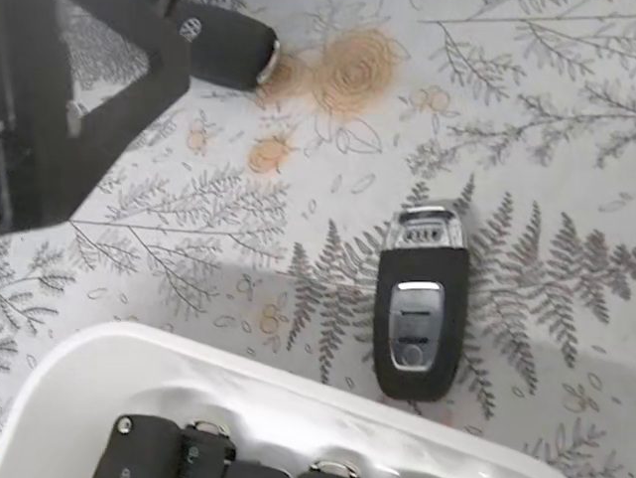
By my estimate, pixel <407, 226> is 0.30 m from the camera.
Pixel <242, 231> sits deeper in the scene than pixel <439, 415>, by 0.07 m.
The photo places pixel <362, 72> at a depth of 0.35 m.
The depth at pixel <458, 1> is 0.35 m.
Looking through the camera, pixel <597, 428> is about 0.25 m away.
From where the picture was taken, pixel <314, 133> is about 0.35 m away.
The estimated distance from pixel <362, 72> to pixel <439, 415> is 0.16 m.
